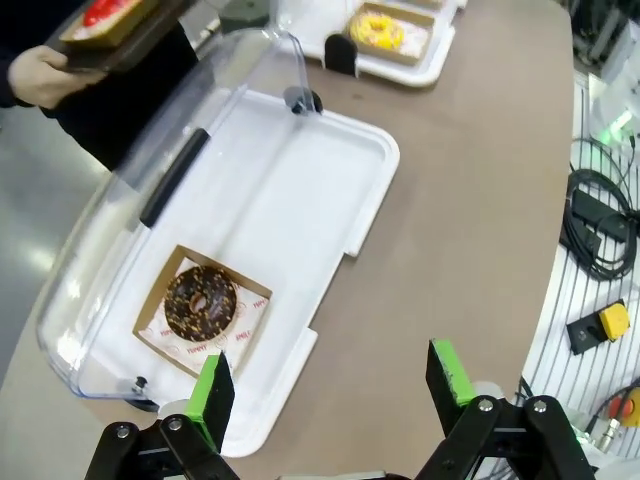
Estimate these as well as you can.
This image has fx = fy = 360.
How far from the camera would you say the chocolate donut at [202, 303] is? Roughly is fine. about 41 cm
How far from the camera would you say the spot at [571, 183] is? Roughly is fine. about 60 cm
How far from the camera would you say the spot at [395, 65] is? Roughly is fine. about 52 cm
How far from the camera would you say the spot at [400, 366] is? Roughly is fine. about 40 cm
